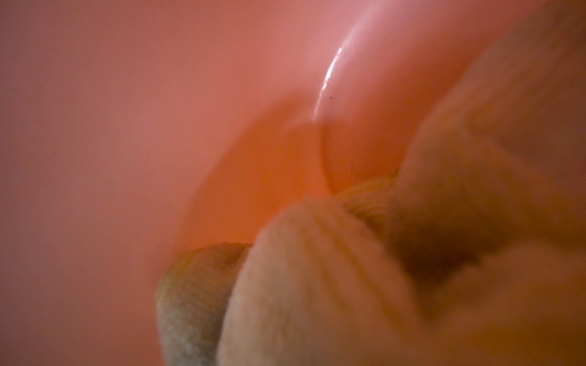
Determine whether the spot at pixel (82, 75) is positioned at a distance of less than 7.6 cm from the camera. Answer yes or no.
yes

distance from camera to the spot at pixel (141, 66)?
Looks like 4.8 cm.

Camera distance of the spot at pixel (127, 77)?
Estimated at 4.9 cm.

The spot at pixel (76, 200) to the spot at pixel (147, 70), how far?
Just about 3.5 cm.

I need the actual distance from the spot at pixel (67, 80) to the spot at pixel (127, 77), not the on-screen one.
Straight line: 1.2 cm.

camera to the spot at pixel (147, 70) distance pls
4.9 cm from the camera.

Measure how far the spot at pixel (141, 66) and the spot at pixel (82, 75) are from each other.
Around 1.2 cm, point to point.

